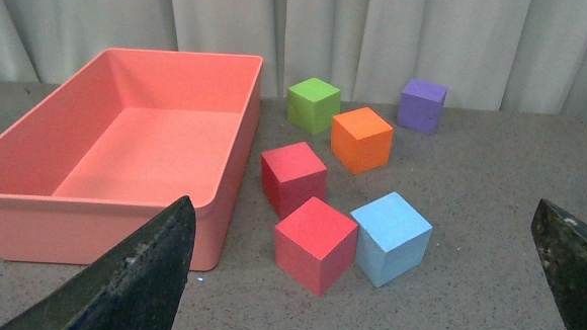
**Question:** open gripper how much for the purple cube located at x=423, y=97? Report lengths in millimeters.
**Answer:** Just about 63 mm.

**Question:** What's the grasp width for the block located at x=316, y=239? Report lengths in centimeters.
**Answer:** About 8.2 cm.

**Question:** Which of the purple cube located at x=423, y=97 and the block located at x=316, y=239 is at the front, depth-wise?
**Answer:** The block sits closer.

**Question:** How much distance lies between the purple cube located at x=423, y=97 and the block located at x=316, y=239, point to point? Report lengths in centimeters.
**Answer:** Roughly 33.7 cm.

